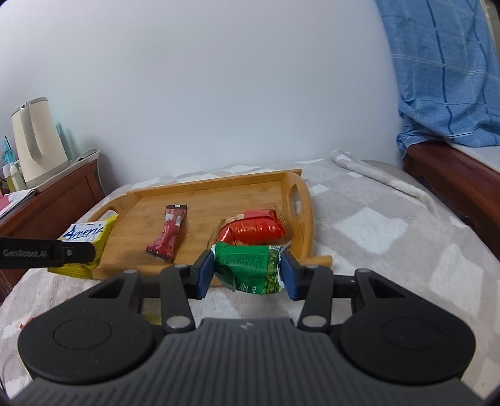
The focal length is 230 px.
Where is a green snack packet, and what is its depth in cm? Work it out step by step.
Position in the image: (245, 268)
Edge pixels: (245, 291), (249, 245)
Size in the image = √((249 - 245)² + (291 - 245)²) = 46 px
Real size ≈ 2.8 cm
Distance from the camera = focal length · real size / size in the image = 230 · 2.8 / 46 = 14.0 cm
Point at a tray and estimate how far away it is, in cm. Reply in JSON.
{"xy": [212, 200], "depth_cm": 40.2}
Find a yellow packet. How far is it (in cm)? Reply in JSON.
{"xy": [96, 231], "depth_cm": 20.7}
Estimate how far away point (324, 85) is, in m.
0.540
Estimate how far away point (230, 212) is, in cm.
35.5
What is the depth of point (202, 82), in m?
0.574
